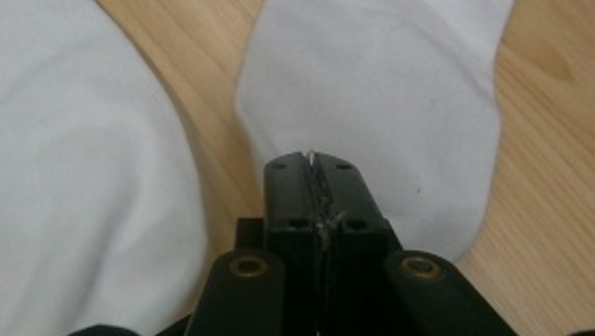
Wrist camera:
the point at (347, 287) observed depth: 8 cm
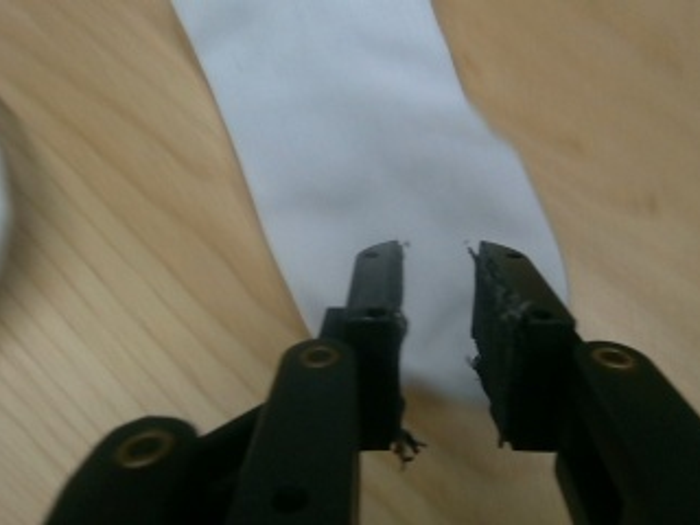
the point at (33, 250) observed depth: 15 cm
